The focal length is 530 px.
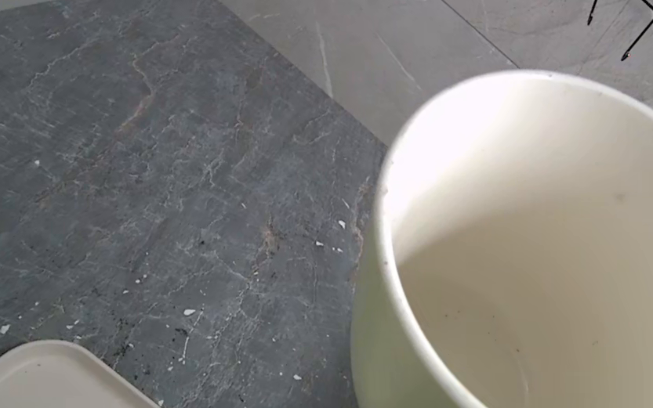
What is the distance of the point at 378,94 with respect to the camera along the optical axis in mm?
796

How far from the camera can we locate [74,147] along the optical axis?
1.744 ft

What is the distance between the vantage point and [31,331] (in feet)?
1.347

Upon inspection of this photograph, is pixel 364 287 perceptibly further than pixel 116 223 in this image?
No

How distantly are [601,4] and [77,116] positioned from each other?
576 mm

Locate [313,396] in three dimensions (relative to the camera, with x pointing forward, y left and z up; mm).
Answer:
(461, 8, -159)

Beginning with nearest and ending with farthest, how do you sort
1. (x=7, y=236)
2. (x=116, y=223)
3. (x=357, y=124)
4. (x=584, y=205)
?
(x=584, y=205)
(x=7, y=236)
(x=116, y=223)
(x=357, y=124)

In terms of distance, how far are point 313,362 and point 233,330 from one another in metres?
0.076

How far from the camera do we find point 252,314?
489 mm

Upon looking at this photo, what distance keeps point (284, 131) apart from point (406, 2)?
0.237 meters

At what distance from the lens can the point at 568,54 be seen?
0.631 m

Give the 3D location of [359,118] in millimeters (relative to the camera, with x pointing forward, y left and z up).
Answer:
(830, -59, 122)

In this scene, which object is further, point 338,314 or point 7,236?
point 338,314

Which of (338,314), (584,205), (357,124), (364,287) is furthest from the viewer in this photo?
(357,124)

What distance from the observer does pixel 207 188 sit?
22.25 inches

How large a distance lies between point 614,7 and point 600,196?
0.580 m

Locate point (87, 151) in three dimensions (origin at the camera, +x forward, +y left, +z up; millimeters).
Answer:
(533, 212, 43)

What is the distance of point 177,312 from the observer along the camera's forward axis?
464 millimetres

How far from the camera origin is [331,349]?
0.498m

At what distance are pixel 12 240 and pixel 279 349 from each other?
0.716 feet

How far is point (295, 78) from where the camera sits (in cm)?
75.9

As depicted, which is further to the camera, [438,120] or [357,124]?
[357,124]

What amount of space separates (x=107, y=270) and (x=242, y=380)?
0.450 ft
